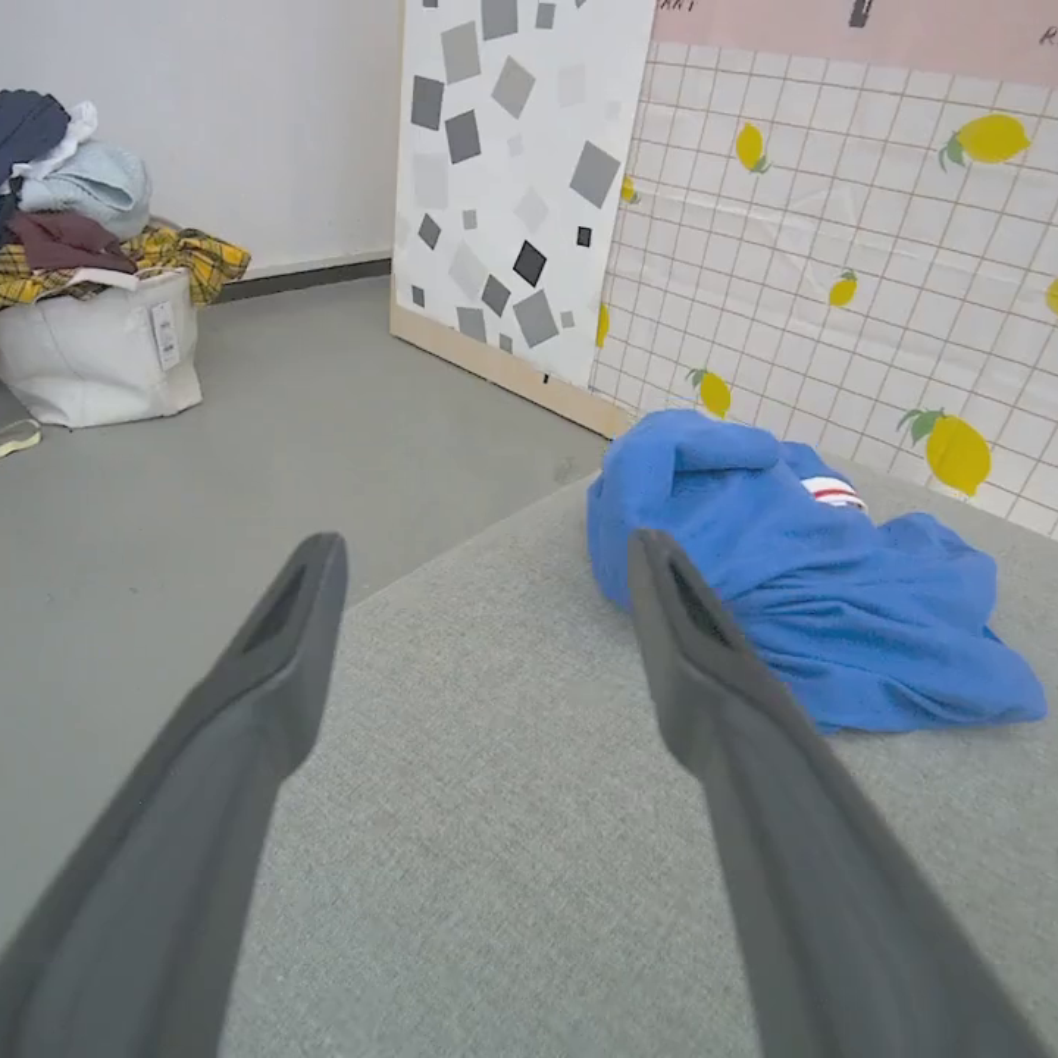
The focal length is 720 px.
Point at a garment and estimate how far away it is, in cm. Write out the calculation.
Location: (857, 597)
Opposite edges: (606, 458), (1035, 718)
Size in the image = sqrt((1035 - 606)^2 + (718 - 458)^2) = 502 px
Real size ≈ 21.3 cm
Distance from the camera = focal length * real size / size in the image = 720 * 21.3 / 502 = 30.5 cm
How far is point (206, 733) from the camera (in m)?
0.074
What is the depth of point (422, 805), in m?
0.278
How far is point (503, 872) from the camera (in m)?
0.256
